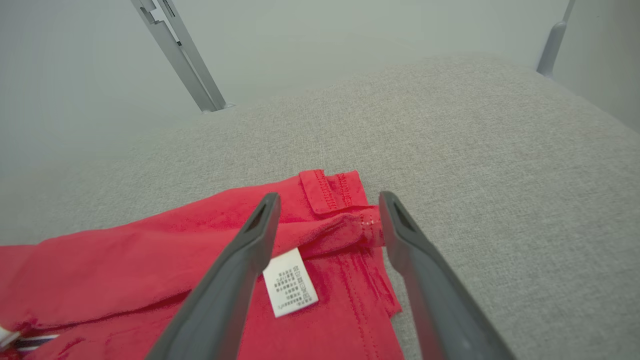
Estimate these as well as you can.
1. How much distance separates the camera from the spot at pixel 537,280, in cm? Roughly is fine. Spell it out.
fourteen centimetres
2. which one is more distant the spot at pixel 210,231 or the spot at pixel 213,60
the spot at pixel 213,60
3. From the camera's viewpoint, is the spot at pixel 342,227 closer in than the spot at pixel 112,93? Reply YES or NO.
YES
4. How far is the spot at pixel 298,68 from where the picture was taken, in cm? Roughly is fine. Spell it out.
sixty-six centimetres
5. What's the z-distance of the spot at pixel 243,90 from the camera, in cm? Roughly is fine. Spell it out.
sixty-nine centimetres
